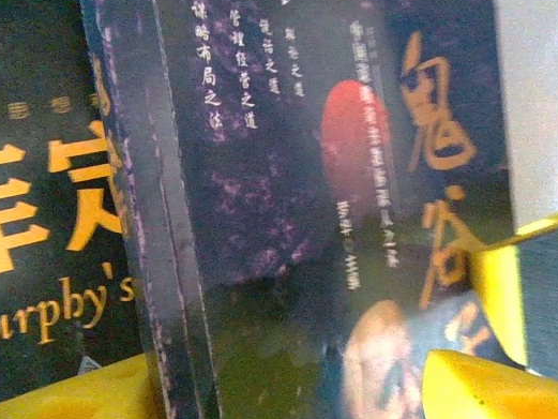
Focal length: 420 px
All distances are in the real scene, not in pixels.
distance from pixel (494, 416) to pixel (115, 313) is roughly 0.082 m
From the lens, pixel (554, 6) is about 0.185 m away.
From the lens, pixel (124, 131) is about 0.071 m away.
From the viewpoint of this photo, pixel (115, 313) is 0.102 m away.
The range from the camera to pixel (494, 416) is 0.060 m.
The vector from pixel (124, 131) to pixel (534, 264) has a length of 0.103 m.
